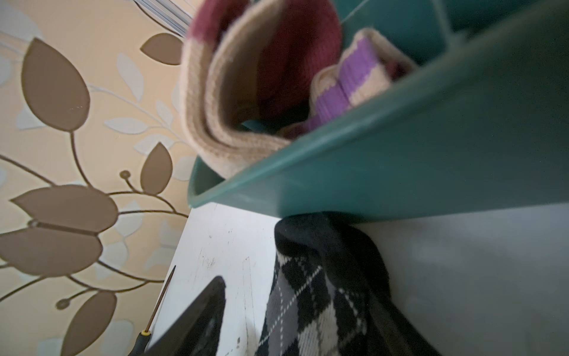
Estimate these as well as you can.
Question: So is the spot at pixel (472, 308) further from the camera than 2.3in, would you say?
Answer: yep

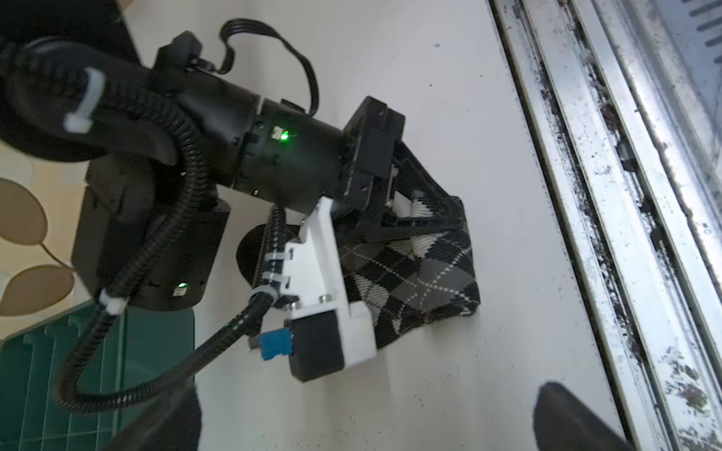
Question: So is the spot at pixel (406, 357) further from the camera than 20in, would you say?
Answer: nope

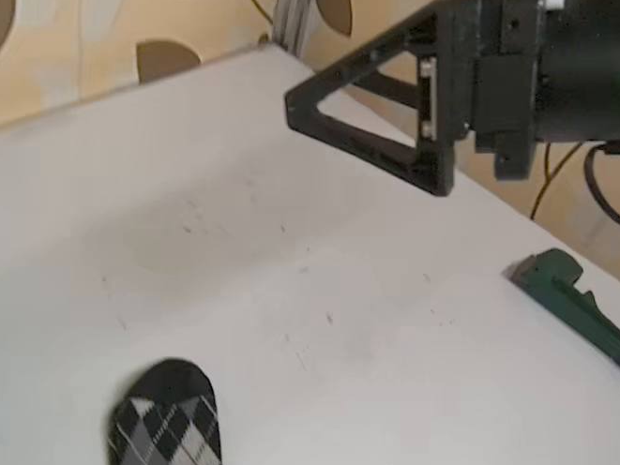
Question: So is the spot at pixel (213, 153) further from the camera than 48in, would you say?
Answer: nope

